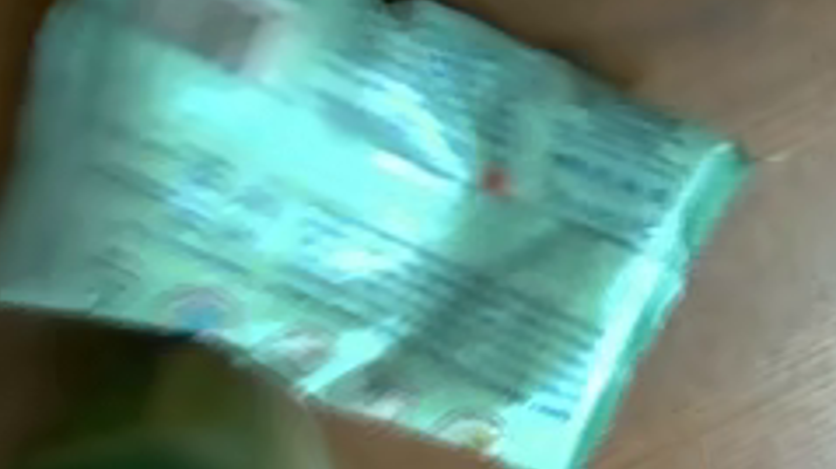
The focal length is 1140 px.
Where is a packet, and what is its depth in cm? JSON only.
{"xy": [337, 187], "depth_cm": 19.6}
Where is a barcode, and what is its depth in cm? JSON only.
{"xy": [204, 12], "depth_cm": 19.3}
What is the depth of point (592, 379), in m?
0.196
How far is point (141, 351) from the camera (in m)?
0.233
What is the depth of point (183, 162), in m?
0.193
